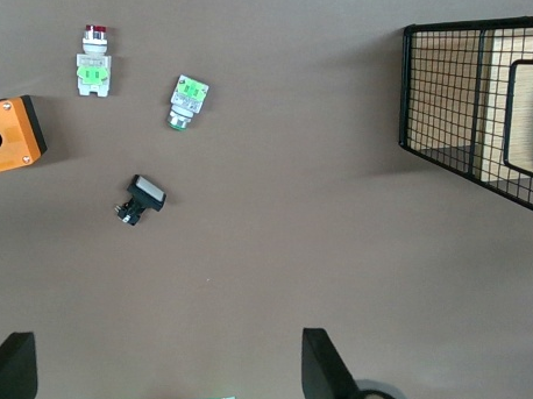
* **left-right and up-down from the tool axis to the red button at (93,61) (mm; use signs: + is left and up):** +117, +159
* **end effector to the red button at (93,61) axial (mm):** 384
